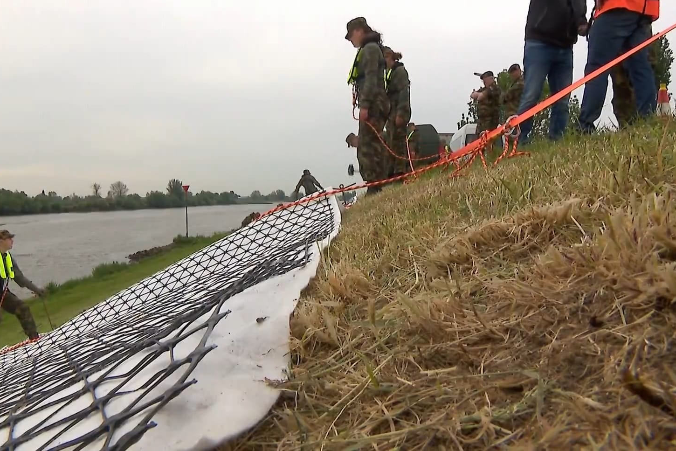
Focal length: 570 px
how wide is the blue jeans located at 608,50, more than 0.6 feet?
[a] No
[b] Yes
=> b
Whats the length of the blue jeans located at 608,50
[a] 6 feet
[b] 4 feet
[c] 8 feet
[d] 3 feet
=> d
